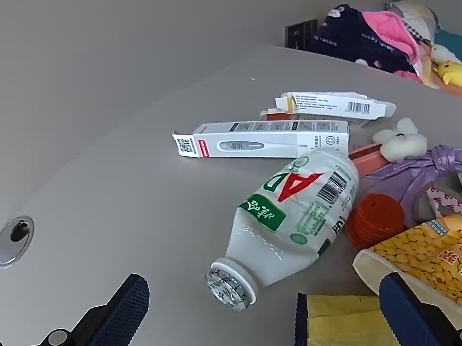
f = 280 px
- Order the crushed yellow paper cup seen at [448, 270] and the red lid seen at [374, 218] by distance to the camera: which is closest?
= crushed yellow paper cup
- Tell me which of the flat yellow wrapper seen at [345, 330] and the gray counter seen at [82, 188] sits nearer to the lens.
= flat yellow wrapper
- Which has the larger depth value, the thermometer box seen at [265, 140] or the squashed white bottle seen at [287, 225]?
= thermometer box
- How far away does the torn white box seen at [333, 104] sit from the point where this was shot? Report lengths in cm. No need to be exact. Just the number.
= 28
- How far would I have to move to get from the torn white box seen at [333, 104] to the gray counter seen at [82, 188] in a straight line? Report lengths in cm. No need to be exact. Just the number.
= 28
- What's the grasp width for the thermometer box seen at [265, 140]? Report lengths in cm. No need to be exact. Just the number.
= 3
